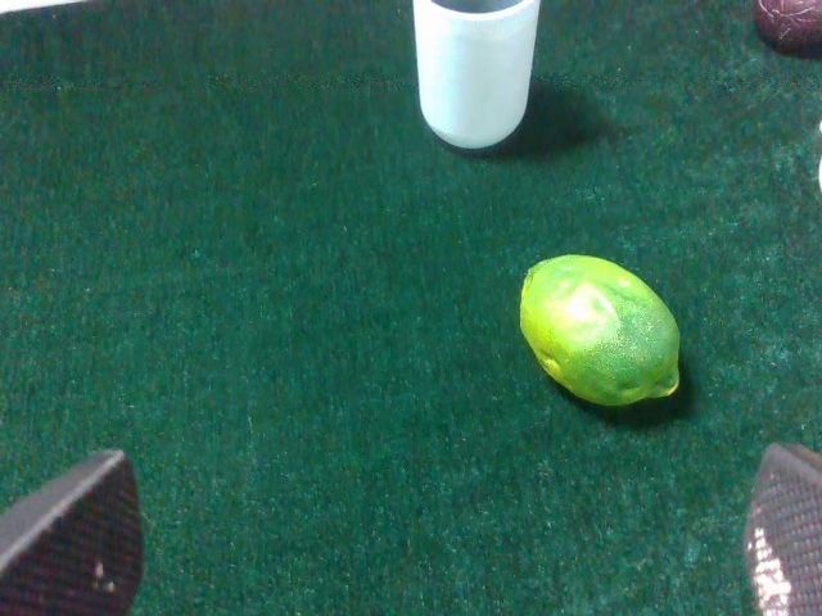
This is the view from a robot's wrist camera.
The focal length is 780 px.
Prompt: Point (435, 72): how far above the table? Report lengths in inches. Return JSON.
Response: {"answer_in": 2.4}

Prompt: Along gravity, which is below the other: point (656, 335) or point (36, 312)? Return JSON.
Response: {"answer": "point (36, 312)"}

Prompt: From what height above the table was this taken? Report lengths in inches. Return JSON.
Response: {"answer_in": 14.2}

